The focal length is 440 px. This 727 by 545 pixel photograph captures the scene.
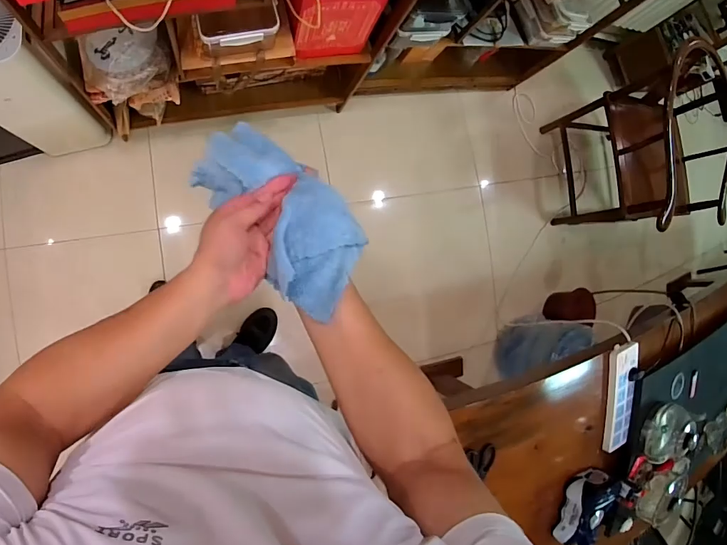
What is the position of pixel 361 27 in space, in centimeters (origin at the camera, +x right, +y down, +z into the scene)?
(2.5, -57.7, 94.4)

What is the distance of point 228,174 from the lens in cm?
46.5

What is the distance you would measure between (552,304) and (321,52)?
57.09 inches

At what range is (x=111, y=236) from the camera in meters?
1.30

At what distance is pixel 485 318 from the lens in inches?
69.30

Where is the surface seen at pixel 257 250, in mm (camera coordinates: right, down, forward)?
(-118, -24, 479)

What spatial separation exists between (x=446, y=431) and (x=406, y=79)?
54.60 inches

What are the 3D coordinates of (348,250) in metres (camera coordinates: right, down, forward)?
(-0.016, -0.024, 0.487)

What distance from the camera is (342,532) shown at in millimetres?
251

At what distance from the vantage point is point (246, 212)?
0.46m

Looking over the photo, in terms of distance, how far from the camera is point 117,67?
0.82 meters

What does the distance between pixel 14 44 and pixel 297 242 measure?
0.73 metres

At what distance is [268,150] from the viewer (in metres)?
0.50

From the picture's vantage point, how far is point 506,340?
175.0cm

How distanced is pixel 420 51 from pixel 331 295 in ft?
4.21

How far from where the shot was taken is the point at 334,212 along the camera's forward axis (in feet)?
1.55

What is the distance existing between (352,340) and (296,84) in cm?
113.5

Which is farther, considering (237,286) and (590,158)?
(590,158)

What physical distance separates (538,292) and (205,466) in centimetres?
183.8
